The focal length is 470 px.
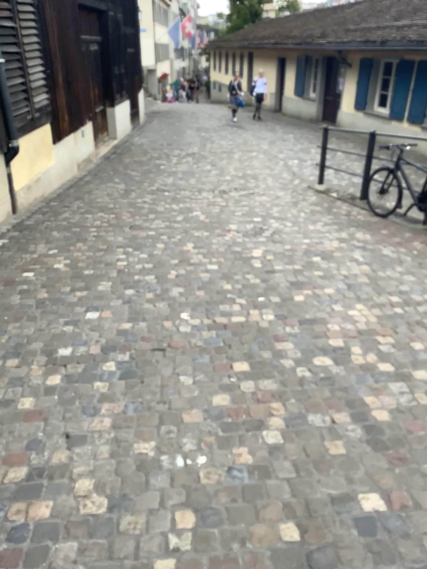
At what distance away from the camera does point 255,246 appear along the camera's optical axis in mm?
4746

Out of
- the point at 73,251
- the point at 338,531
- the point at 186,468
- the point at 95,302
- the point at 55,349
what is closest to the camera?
the point at 338,531

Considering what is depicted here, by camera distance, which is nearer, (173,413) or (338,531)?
(338,531)

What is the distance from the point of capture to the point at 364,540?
163 centimetres

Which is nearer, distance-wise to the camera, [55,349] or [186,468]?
[186,468]

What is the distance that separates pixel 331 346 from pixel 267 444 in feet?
3.34

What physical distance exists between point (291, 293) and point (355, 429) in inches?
64.7

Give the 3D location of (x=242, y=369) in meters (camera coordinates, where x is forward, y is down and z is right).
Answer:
(2.69, 0.52, 0.17)

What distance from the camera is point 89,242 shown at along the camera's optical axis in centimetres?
485

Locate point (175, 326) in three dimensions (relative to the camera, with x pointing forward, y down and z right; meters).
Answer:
(3.19, 0.33, -0.25)

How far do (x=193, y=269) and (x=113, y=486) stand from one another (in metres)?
2.53

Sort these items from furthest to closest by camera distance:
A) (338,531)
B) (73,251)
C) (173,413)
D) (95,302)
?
(73,251), (95,302), (173,413), (338,531)

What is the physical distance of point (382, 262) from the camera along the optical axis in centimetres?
440

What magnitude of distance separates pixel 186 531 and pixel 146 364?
46.6 inches

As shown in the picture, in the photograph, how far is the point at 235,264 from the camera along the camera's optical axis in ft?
14.2

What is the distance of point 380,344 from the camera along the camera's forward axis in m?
2.94

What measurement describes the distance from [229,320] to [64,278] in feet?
5.22

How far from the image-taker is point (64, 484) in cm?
188

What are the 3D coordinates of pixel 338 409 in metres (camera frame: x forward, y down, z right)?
(2.33, 0.65, 0.62)

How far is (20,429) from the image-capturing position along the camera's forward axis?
2.20 meters

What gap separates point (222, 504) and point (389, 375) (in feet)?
4.24

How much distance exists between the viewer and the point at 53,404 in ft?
7.81

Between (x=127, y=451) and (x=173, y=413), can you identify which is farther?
(x=173, y=413)
